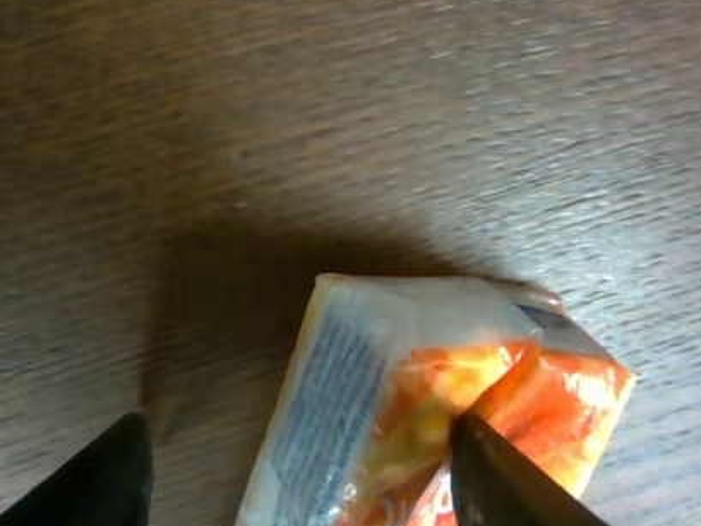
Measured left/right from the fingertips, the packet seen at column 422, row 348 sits 18mm to the right.
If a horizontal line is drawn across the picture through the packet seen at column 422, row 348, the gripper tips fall below it.
